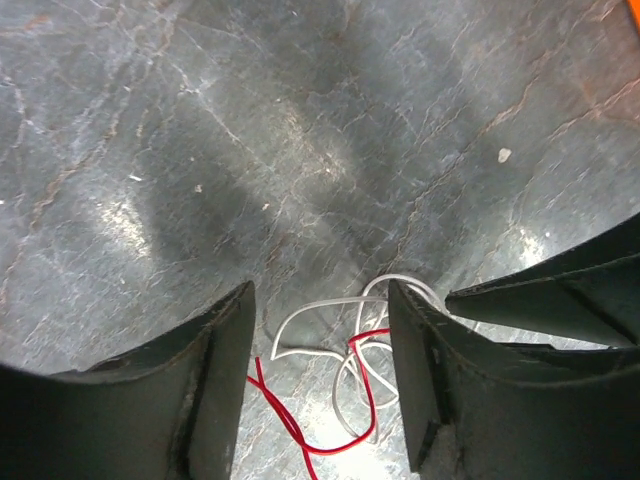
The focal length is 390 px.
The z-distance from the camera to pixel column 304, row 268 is 16.5 centimetres.
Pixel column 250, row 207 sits 15.2 centimetres from the camera.
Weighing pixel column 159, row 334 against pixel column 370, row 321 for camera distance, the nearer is pixel column 159, row 334.
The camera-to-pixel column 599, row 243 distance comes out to 12.5 centimetres.
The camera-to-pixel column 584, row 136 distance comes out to 19.2 centimetres.
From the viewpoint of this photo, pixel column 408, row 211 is 17.3 centimetres away.
